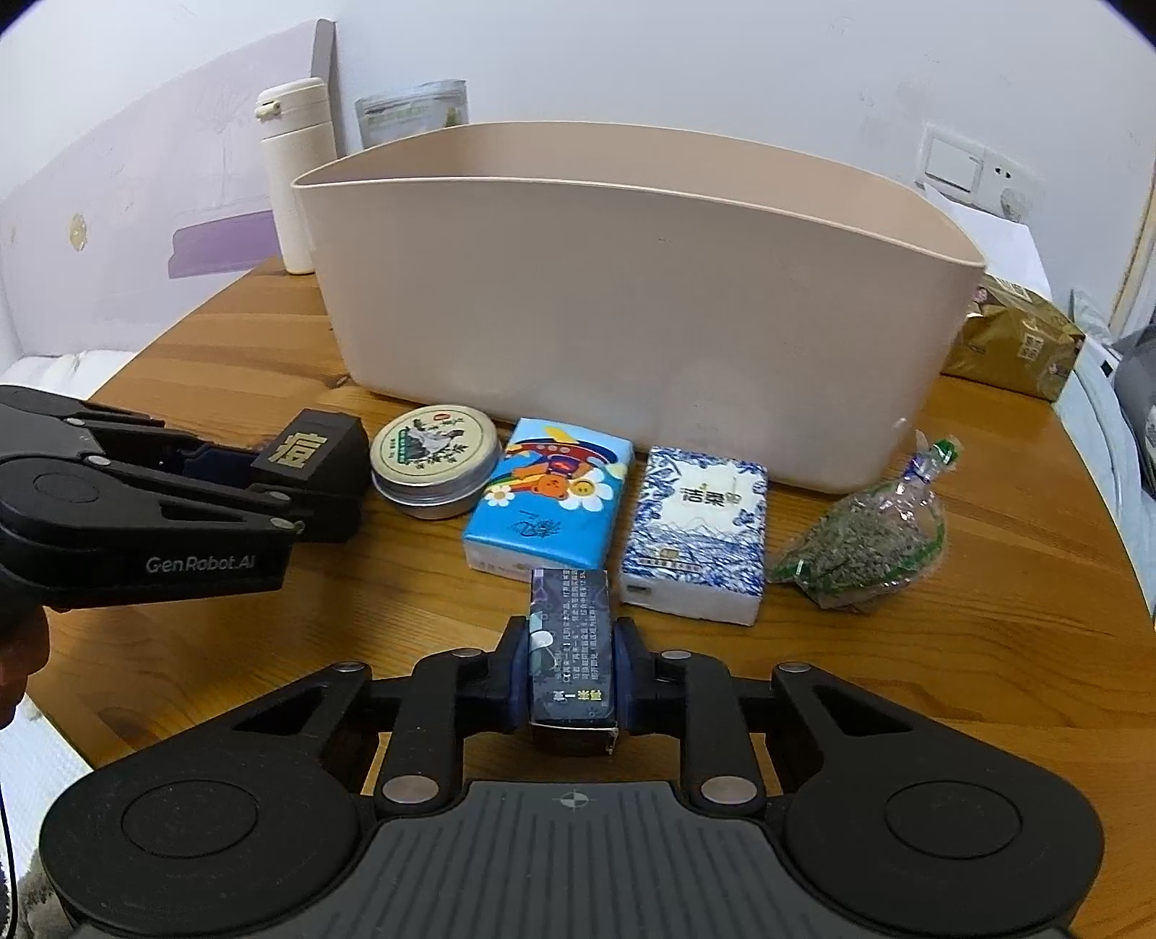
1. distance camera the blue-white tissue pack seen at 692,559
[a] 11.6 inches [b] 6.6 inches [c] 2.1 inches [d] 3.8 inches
b
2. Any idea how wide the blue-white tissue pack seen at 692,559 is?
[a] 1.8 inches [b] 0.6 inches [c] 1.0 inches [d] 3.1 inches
a
